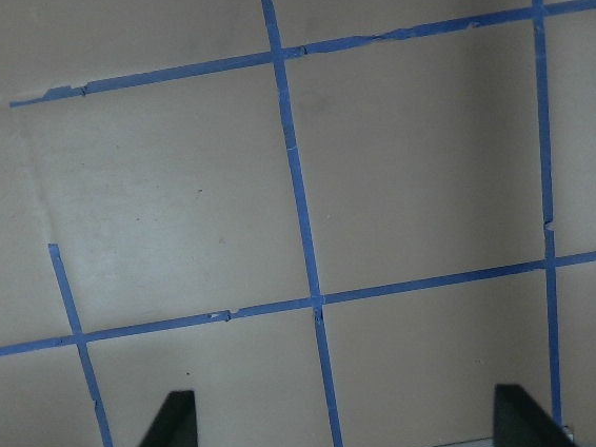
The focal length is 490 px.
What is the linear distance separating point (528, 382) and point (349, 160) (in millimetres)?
308

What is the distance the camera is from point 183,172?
47.0 cm

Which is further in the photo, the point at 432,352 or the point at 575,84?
the point at 432,352

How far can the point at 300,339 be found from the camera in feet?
1.67

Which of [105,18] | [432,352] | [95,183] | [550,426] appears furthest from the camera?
[432,352]

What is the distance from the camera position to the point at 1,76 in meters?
0.45

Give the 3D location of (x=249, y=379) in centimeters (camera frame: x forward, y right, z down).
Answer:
(51.9, -5.2, 16.4)

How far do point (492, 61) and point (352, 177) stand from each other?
16.5cm

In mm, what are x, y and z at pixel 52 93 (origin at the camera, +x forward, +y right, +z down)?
(453, -226, -120)

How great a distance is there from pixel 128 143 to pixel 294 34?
184mm

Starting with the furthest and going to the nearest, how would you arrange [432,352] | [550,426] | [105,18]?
[432,352], [105,18], [550,426]

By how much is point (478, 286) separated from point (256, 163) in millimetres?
256

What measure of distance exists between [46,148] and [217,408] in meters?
0.32

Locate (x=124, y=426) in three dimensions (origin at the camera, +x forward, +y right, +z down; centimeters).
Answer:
(53.2, -18.7, 21.9)

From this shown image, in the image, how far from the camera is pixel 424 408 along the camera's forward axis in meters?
0.53

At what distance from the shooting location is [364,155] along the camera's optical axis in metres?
0.47

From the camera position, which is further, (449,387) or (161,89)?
(449,387)

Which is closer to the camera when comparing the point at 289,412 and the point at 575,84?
the point at 575,84

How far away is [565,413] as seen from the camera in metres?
0.53

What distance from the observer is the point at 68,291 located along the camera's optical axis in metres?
0.50

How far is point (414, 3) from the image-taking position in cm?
43.5

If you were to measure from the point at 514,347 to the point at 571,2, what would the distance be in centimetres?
33.8

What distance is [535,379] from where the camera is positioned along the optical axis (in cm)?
52.0
